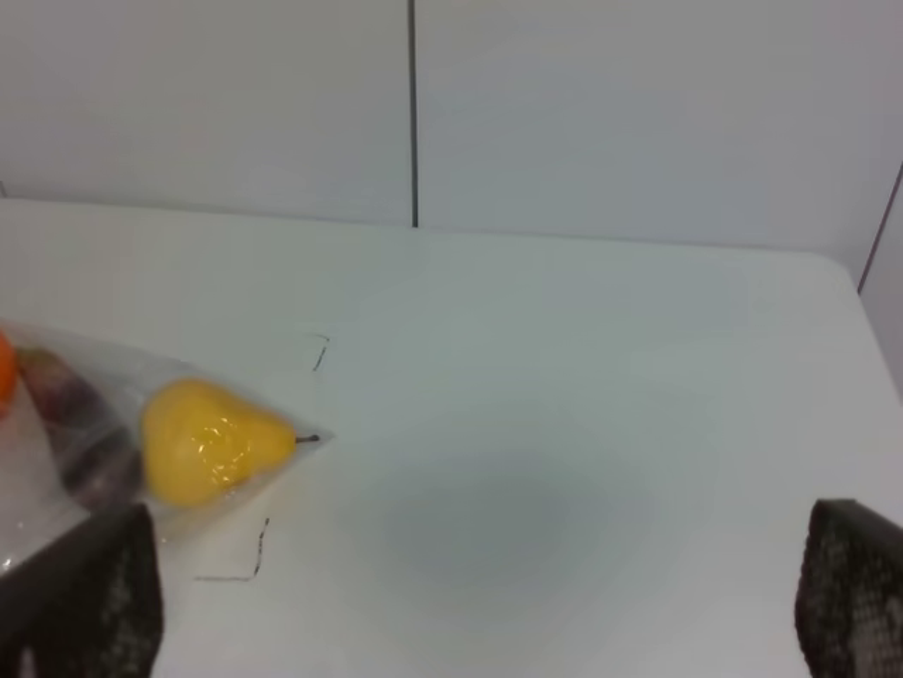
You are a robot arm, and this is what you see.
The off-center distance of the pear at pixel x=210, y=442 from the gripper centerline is 15 cm left.
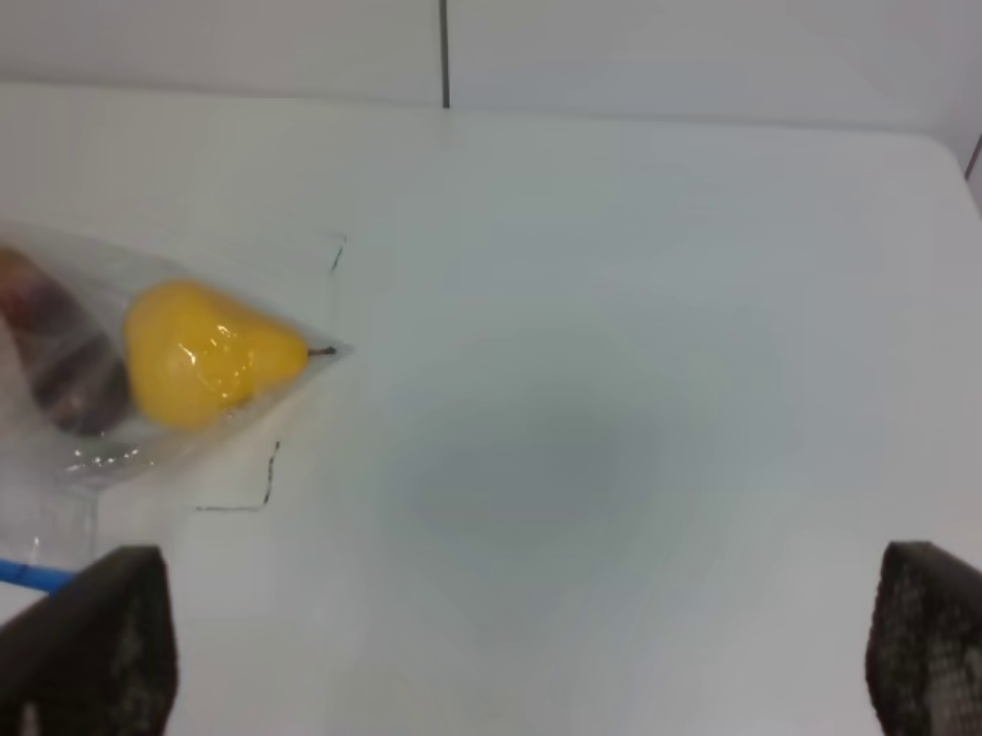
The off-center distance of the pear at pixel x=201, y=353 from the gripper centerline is 15 cm left.
